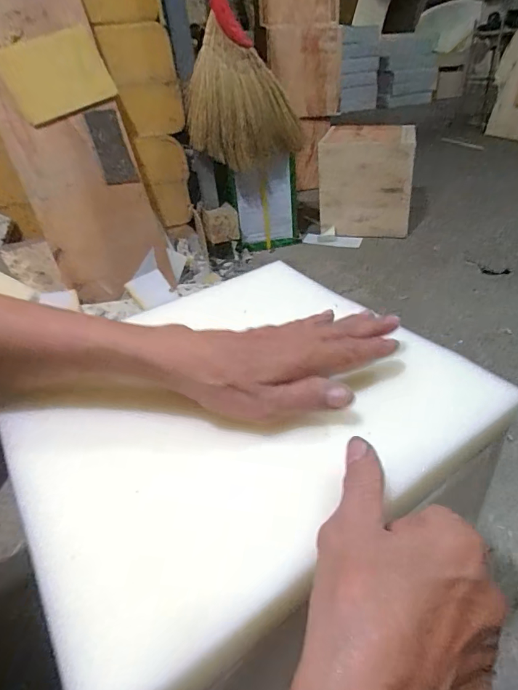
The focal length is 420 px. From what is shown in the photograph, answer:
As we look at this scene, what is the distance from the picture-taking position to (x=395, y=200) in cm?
139.3

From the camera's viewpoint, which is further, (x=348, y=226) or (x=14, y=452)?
(x=348, y=226)

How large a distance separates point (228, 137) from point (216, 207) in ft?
0.65

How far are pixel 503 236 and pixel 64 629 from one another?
1482 millimetres

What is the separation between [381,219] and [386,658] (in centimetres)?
146.9

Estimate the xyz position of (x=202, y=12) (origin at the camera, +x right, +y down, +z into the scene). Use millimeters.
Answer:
(-184, -1158, 1534)

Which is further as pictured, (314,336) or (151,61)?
(151,61)

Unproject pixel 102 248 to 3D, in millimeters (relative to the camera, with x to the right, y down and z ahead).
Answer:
(-377, -239, 1108)

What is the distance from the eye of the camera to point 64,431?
1.031ft

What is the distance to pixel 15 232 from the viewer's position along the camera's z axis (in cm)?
114.5

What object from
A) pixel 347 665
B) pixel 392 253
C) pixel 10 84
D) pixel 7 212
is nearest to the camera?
pixel 347 665

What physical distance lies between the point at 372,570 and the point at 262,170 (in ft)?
4.35

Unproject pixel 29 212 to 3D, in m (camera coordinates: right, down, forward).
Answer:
(-0.569, -0.336, 1.156)

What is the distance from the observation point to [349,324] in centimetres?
32.4

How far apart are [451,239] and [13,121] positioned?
4.015ft

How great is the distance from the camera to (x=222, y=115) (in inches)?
44.92

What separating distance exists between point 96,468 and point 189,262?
994 millimetres

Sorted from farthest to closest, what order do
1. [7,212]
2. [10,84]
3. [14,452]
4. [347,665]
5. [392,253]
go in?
[392,253] → [7,212] → [10,84] → [14,452] → [347,665]

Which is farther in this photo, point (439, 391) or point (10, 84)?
point (10, 84)

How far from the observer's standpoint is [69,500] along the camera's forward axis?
0.879 feet

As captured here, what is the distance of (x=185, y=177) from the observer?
125.5 centimetres

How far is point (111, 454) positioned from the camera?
294 millimetres

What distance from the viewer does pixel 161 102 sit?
1.12 metres
